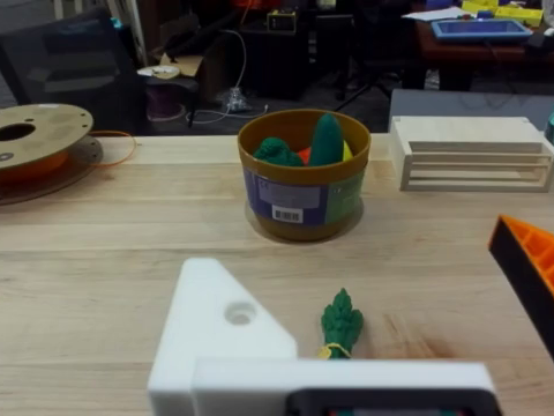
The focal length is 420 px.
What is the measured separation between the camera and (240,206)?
0.512 meters

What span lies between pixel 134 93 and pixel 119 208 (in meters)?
1.282

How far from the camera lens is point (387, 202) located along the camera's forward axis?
0.506m

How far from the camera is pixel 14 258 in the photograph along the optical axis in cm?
45.1

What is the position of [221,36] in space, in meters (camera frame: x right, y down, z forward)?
(-0.384, -1.186, 2.943)

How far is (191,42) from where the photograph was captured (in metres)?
2.897

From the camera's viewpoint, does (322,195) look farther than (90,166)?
No

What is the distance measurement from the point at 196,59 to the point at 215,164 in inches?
99.56

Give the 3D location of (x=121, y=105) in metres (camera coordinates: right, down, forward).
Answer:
(-0.587, -0.388, 1.629)

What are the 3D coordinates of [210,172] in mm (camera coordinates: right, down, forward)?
(-90, -48, 579)

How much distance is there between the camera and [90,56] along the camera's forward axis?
148.1cm

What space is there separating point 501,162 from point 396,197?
5.37 inches

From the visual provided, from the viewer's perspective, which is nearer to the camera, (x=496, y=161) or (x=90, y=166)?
(x=496, y=161)

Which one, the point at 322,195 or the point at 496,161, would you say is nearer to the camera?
the point at 322,195

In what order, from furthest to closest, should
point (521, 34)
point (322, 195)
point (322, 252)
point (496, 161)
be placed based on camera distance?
point (521, 34)
point (496, 161)
point (322, 252)
point (322, 195)

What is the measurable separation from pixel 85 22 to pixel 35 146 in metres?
1.101

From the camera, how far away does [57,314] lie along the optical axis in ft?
1.262

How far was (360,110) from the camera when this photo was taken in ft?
8.946

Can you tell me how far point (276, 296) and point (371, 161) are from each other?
0.926ft

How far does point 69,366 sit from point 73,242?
0.546 feet

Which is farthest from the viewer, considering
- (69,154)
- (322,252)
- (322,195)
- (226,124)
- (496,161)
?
(226,124)

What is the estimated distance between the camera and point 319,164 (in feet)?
1.321

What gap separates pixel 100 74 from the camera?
1.528 m
